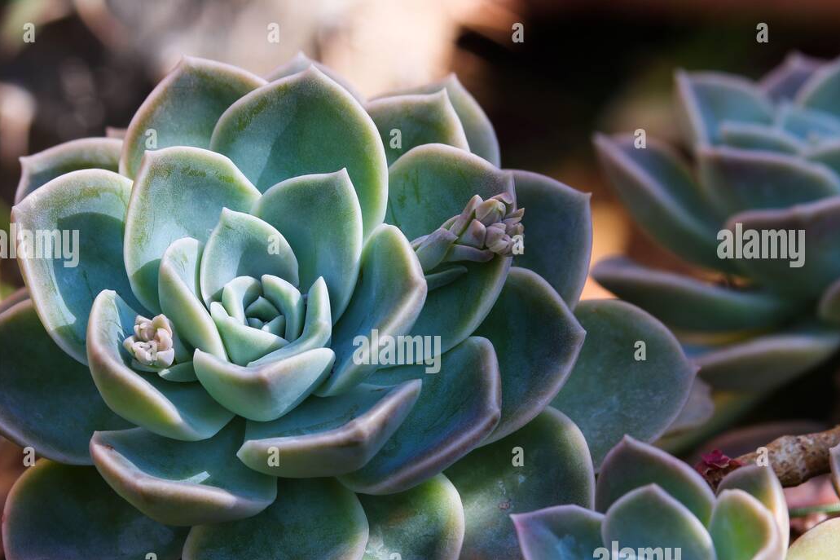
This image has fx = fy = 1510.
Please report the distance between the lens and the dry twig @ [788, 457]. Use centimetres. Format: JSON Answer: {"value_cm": 32.1}
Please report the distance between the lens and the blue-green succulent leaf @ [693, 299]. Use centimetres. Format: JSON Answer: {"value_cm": 38.5}
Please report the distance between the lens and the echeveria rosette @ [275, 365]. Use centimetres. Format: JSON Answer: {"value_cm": 28.1}
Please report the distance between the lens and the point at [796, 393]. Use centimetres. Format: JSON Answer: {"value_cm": 41.7}
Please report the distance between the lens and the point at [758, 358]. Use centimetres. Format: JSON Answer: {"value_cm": 37.4}
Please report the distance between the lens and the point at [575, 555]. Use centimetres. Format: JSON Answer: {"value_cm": 28.1}
